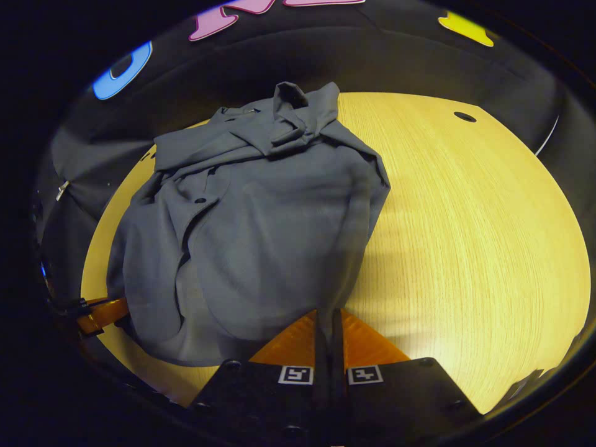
Operator: Compute the depth of the surface at [221, 316] in camera coordinates. Use cm.
Robot: Roughly 13.7 centimetres
Operator: What's nearer the camera in this picture, the surface at [250, 290] or the surface at [367, 176]?
Robot: The surface at [250, 290]
Operator: What is the distance between the camera and the surface at [244, 315] in cm?
Robot: Roughly 13.6 centimetres
Operator: What's the spatial distance between the surface at [250, 290] and the surface at [386, 360] in cm?
Robot: Roughly 11.2 centimetres
Operator: what is distance of the surface at [451, 232] to the camera
Use cm.
Robot: Roughly 14.8 centimetres
Operator: What is the distance between the camera and the surface at [307, 266] in cm?
Robot: Roughly 15.0 centimetres
